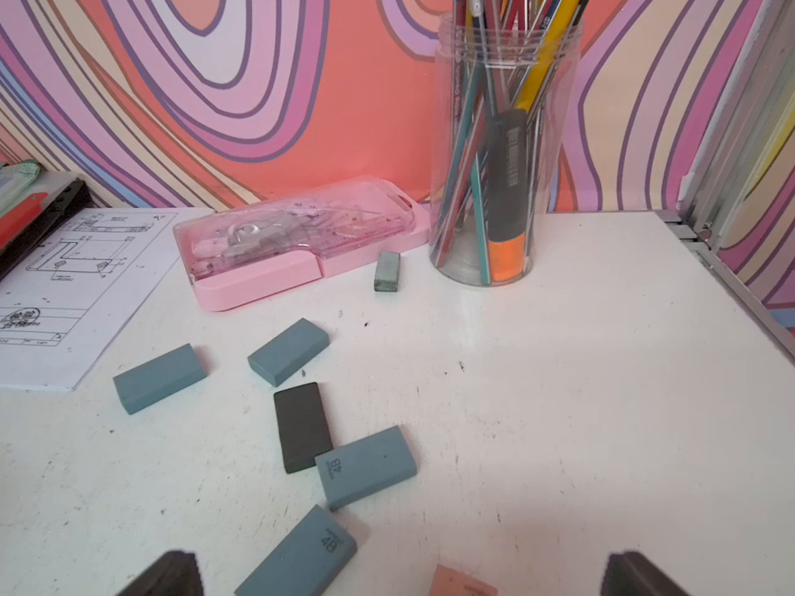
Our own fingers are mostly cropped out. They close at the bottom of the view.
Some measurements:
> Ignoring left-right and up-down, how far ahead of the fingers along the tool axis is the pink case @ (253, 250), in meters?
Estimated 0.260 meters.
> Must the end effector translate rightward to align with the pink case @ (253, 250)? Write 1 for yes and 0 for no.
0
